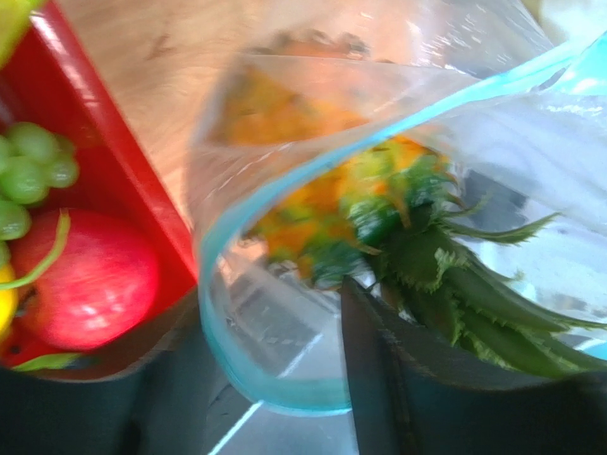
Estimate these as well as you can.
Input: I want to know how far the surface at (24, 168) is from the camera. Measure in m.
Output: 0.164 metres.
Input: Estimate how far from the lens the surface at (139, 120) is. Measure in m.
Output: 0.268 metres.
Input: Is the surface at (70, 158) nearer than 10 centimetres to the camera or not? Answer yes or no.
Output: No.
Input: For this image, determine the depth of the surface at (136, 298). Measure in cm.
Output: 21.8 centimetres.
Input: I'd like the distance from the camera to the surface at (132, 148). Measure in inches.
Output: 7.6 inches.
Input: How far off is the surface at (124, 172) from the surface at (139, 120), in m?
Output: 0.088 metres.
